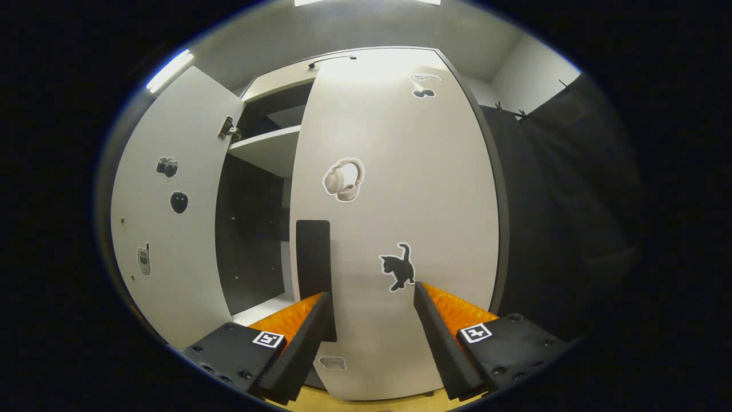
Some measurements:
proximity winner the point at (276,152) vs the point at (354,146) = point at (354,146)
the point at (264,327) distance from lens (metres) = 0.076
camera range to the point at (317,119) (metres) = 0.217
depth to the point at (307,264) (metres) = 0.158
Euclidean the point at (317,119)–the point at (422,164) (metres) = 0.158
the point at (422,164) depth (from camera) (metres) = 0.192
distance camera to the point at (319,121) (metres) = 0.216
